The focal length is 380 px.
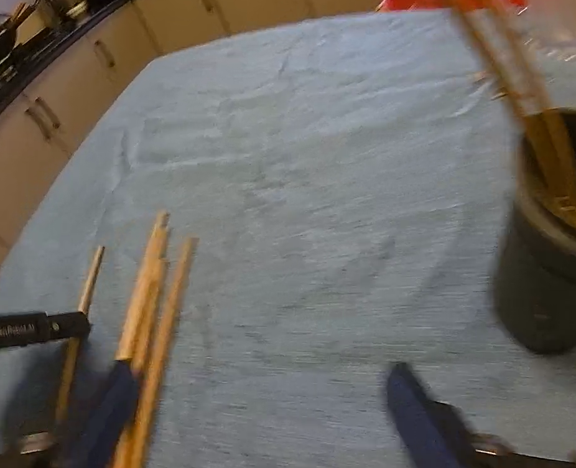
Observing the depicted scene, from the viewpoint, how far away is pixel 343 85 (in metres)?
0.373

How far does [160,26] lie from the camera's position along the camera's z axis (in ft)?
4.781

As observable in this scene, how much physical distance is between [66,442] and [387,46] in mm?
471

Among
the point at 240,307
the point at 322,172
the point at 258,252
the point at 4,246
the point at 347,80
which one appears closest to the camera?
the point at 240,307

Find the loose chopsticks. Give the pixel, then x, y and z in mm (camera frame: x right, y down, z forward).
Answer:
(150, 319), at (-94, 58, 243)

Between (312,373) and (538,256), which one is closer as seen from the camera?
(538,256)

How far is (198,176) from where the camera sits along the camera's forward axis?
33.6cm

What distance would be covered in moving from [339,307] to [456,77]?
0.275 metres

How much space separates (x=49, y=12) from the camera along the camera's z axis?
1.358 metres

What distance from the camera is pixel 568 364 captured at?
0.156 m

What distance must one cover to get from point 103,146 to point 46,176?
77.7 cm

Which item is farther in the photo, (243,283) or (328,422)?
(243,283)

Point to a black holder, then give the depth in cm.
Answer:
(573,269), 11.4 cm

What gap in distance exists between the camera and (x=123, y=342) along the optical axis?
0.771ft

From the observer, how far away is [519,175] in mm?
126

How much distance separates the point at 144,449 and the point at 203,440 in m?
0.040

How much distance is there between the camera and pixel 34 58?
1.048 meters

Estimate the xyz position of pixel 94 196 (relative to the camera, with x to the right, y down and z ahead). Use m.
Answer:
(-0.207, -0.044, 0.372)

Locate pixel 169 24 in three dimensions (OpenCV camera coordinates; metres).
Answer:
(-0.501, -0.938, 1.447)

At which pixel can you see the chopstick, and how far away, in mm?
(86, 289), 283 mm
